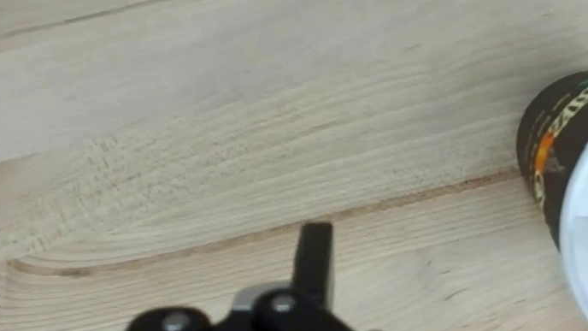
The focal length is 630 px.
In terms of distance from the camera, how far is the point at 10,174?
0.284 meters

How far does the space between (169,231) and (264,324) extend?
178 mm

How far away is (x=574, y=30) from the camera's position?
0.804ft

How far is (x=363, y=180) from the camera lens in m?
0.269

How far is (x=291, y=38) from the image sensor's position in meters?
0.258

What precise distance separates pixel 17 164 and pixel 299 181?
119 mm

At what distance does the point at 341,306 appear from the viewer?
0.932ft

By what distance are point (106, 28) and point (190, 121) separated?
0.048m

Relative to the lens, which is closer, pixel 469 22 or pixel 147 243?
pixel 469 22

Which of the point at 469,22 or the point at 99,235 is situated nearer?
the point at 469,22

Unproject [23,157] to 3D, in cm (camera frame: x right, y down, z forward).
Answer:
(-11.3, -0.3, 28.2)

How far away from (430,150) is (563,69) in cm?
6.4

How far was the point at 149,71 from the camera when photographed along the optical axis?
26.7 centimetres

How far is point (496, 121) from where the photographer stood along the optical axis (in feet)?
0.843

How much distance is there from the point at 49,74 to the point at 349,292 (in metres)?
0.156

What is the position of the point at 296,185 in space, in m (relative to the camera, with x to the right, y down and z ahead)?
(0.002, 0.009, 0.272)

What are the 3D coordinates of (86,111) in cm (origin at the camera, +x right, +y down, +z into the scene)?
(-8.5, -2.2, 27.4)

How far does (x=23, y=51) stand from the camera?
271 millimetres

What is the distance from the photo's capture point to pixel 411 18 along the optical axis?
0.251 m

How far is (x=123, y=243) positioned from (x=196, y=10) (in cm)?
10.6
